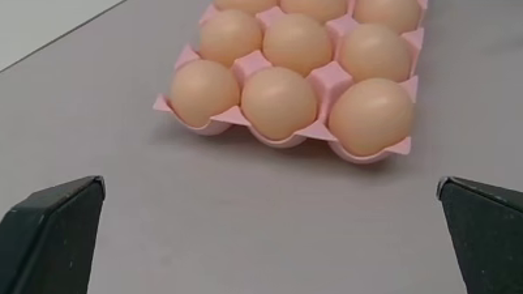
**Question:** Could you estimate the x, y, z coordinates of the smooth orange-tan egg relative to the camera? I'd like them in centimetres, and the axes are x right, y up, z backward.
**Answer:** [-1.0, 4.2, -27.2]

